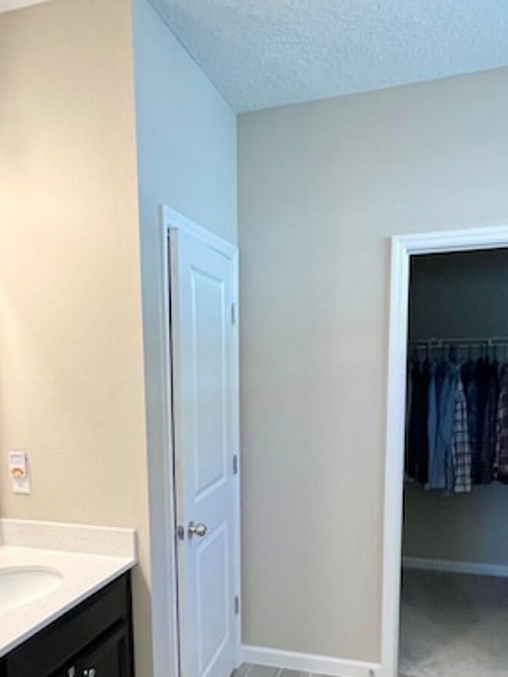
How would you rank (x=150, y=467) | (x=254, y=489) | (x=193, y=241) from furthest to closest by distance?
(x=254, y=489)
(x=193, y=241)
(x=150, y=467)

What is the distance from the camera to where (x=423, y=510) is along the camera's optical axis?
4377mm

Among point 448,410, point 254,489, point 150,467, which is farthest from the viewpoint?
point 448,410

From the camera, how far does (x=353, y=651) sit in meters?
2.71

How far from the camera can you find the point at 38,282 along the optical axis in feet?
6.74

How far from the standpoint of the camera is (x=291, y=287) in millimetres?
2921

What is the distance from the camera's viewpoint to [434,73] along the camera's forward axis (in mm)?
2797

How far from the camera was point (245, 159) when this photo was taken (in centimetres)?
303

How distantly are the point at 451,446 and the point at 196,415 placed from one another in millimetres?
2088

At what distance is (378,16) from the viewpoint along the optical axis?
91.8 inches

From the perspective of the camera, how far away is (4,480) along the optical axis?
207 centimetres

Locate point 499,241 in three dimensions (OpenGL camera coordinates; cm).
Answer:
(102, 36, -274)

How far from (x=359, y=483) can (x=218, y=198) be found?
145 centimetres

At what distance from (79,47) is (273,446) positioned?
1.80m

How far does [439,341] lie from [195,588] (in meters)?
2.55

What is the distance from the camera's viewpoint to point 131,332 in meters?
1.93

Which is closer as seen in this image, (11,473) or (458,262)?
(11,473)

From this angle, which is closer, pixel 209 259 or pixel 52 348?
pixel 52 348

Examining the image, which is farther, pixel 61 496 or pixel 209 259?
pixel 209 259

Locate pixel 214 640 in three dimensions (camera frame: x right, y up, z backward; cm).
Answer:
(-18, -138, -244)

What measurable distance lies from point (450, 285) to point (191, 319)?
2.64m

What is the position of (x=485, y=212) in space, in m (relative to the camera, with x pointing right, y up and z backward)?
(0.96, 0.48, -2.76)

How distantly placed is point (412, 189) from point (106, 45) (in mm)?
1435
